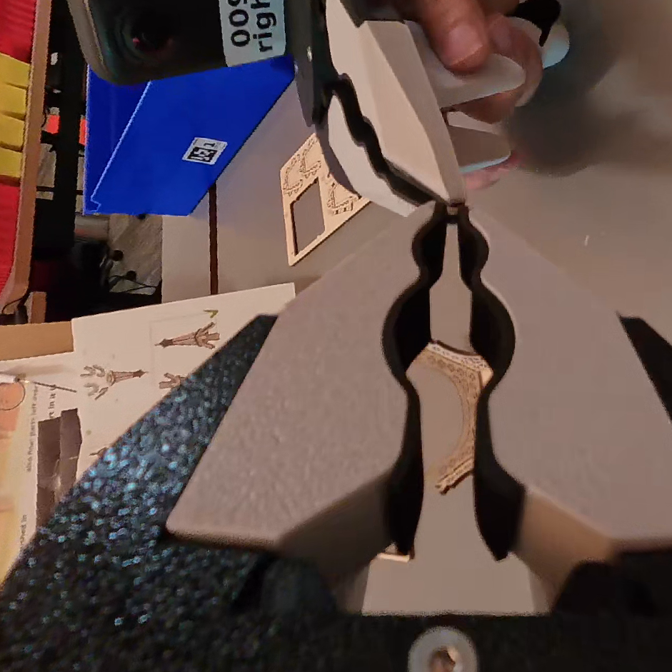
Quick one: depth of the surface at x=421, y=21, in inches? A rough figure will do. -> It's 8 in away.
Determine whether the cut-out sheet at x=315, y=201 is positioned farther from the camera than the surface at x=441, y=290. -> yes
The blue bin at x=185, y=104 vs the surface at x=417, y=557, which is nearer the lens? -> The surface at x=417, y=557 sits closer.
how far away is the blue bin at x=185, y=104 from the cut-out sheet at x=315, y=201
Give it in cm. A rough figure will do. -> Roughly 15 cm.
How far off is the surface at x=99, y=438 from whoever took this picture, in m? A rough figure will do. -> Roughly 0.46 m from the viewpoint.
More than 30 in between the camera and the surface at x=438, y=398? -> no
